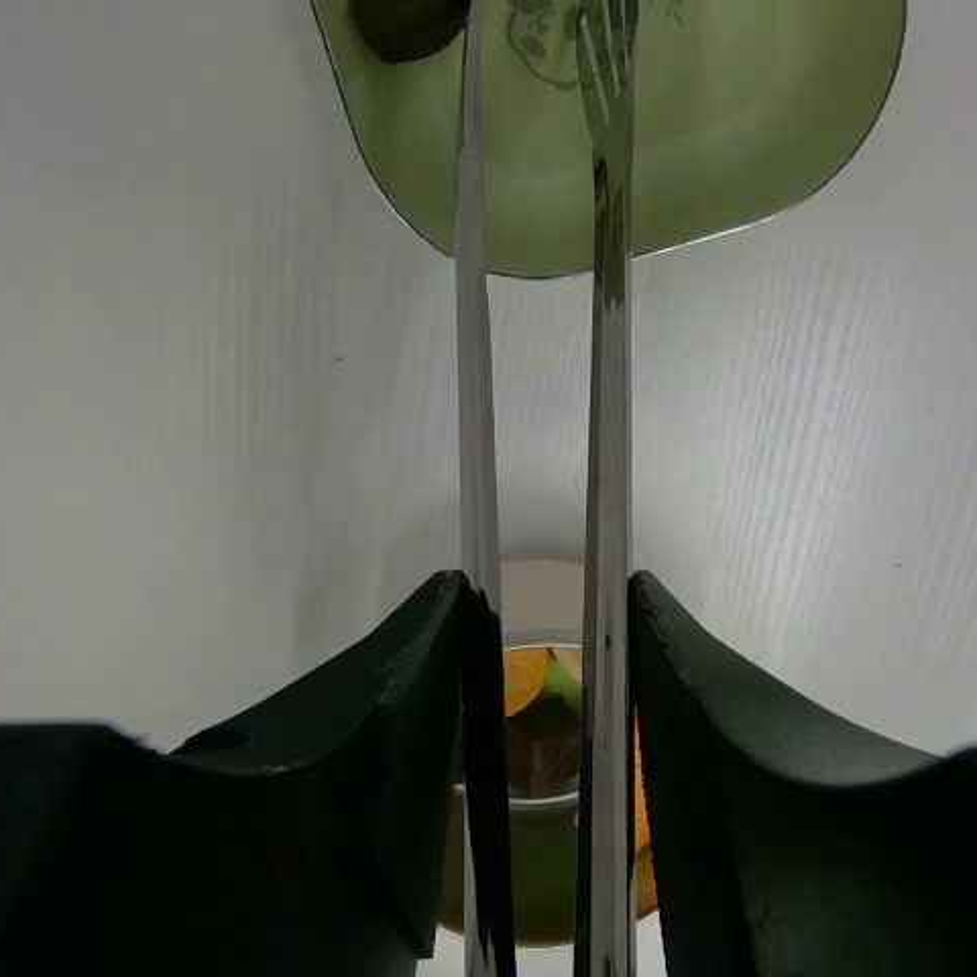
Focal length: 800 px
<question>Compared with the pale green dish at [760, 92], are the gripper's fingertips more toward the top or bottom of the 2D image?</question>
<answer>The gripper's fingertips are nearer the bottom of the 2D image than the pale green dish at [760, 92].</answer>
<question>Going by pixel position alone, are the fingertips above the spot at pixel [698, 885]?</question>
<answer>Yes.</answer>
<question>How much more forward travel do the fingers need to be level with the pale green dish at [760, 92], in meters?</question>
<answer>I'd say 0.151 meters.</answer>
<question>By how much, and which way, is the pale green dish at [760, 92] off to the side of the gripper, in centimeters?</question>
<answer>6.1 centimeters to the right.</answer>
